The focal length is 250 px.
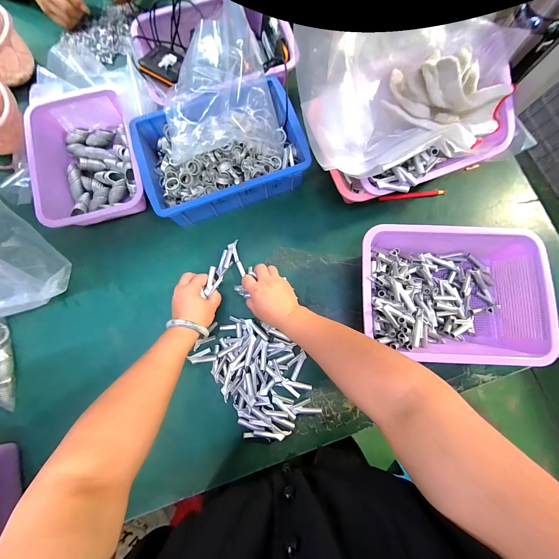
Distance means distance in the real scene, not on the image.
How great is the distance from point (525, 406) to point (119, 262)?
161.6 centimetres

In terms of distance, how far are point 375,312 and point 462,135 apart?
0.997 ft

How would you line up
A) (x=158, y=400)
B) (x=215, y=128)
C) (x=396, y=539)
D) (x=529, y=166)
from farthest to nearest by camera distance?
(x=529, y=166) > (x=215, y=128) > (x=158, y=400) > (x=396, y=539)

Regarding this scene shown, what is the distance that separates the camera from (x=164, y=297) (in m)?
0.49

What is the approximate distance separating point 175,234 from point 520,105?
63.1 cm

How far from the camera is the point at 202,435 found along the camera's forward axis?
44.4 cm

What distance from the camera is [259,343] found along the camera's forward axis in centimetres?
45.0

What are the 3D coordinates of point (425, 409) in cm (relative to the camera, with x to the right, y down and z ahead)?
(13.2, 11.7, 22.5)

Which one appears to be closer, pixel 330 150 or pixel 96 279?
pixel 330 150

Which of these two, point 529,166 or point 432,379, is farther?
point 529,166

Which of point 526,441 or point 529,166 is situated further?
point 529,166

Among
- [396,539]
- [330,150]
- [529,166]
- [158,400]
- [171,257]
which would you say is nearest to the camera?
[396,539]

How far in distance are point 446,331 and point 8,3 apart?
1.21 meters

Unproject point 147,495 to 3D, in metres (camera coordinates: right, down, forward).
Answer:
(-0.219, 0.360, 0.415)

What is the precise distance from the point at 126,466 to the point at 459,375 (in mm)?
525

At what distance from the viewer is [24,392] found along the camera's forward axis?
17.86 inches

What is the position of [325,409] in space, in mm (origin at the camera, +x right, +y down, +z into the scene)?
(83, 233, 445)

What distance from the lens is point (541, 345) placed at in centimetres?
38.7

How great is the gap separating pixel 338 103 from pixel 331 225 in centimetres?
20.5

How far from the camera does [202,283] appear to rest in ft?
1.40

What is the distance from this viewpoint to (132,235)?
50.7 cm

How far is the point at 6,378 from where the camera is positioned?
0.44m

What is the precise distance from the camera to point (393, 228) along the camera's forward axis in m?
0.42
